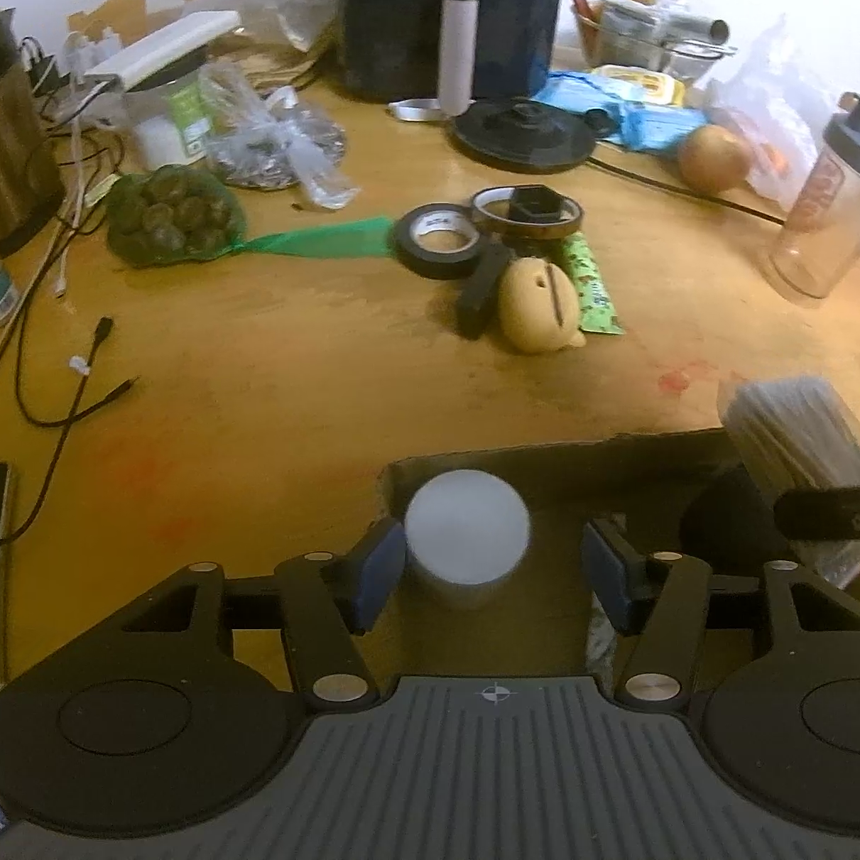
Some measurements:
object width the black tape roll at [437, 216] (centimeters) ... 6.3
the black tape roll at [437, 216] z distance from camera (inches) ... 14.7
